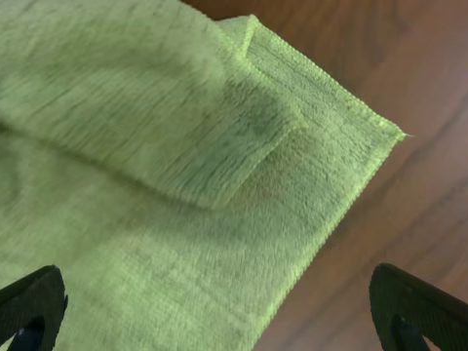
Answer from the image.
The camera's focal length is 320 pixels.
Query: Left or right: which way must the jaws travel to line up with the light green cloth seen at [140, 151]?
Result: left
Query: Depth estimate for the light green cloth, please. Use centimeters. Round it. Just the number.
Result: 15
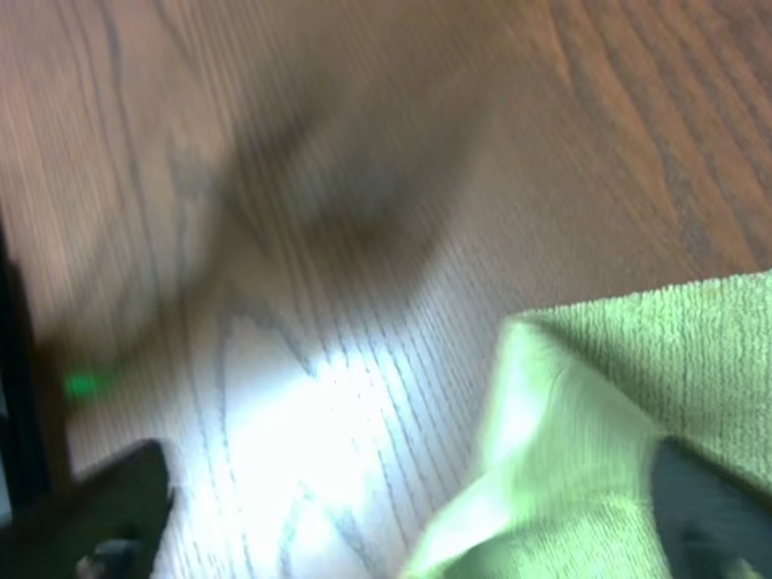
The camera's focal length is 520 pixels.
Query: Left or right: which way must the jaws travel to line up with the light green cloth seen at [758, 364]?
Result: right
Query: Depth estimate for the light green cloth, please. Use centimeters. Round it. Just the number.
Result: 21
